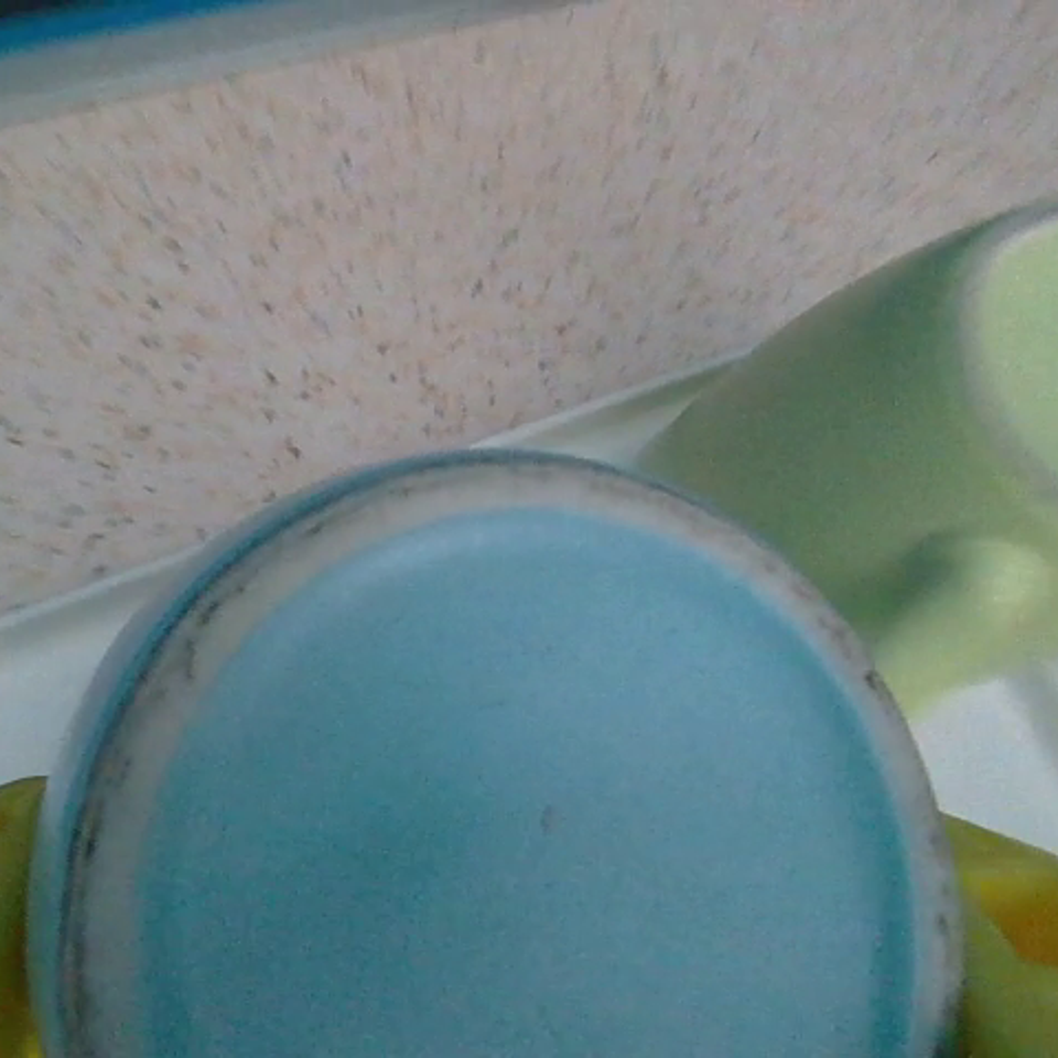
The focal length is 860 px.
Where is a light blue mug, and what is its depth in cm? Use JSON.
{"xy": [490, 759], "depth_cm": 5.8}
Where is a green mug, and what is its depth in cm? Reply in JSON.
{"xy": [926, 439], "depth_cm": 12.1}
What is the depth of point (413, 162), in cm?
24.1
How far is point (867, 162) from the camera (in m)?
0.264
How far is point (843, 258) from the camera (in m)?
0.252
